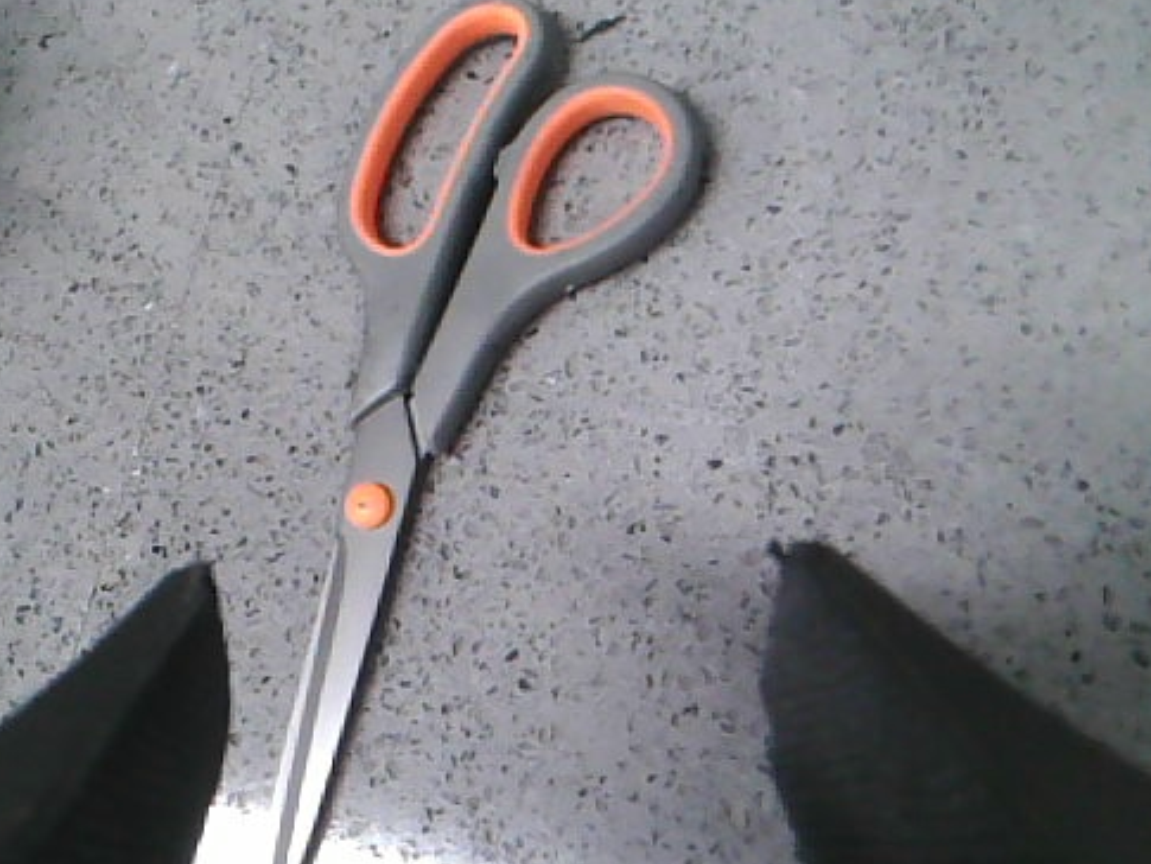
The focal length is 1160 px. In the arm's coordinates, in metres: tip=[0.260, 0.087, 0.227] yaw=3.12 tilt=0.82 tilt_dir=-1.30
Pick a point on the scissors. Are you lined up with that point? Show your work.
Scissors: pixel (454, 290)
Spot straight below the gripper: (693, 727)
Offset right in the image ≈ -0.041 m
Offset up in the image ≈ 0.092 m
Image right, in the arm's axes = (cos(yaw), sin(yaw)) = (cos(3.12), sin(3.12)) = (-1.000, 0.022)
Image up, in the arm's axes = (-sin(yaw), cos(yaw)) = (-0.022, -1.000)
Move = offset right · image right + offset up · image up = -0.041 · (-1.000, 0.022) + 0.092 · (-0.022, -1.000) = (0.039, -0.093) m
Goal = tip + move = (0.260, 0.087) + (0.039, -0.093) = (0.299, -0.006) m
Length of the move = √(0.039² + (-0.093)²) = 0.101 m
Lined up (within 0.02 m)? 0.101 ≥ 0.02, so no
